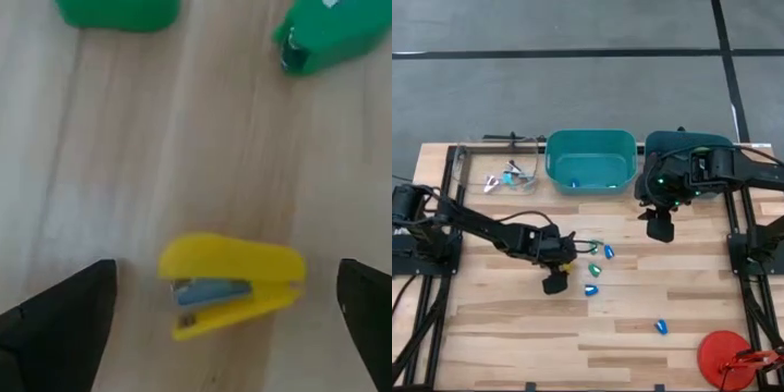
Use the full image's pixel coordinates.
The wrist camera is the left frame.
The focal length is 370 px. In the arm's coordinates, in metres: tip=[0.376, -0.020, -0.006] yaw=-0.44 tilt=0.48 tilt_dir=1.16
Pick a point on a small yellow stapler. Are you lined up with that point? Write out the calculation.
Small yellow stapler: at (230, 285)
Going straight down, the gripper lands at: (229, 275)
Gap right in the image ≈ 0.000 m
Gap up in the image ≈ -0.002 m
Image right, in the arm's axes = (cos(yaw), sin(yaw)) = (cos(-0.44), sin(-0.44)) = (0.905, -0.426)
Image up, in the arm's axes = (-sin(yaw), cos(yaw)) = (0.426, 0.905)
Move = gap right × image right + gap up × image up = 0.000 × (0.905, -0.426) + (-0.002) × (0.426, 0.905) = (-0.001, -0.002) m
Target = tip + move = (0.376, -0.020) + (-0.001, -0.002) = (0.375, -0.022) m
Length of the move = √((-0.001)² + (-0.002)²) = 0.002 m
Lined up (within 0.02 m)? 0.002 < 0.02, so yes
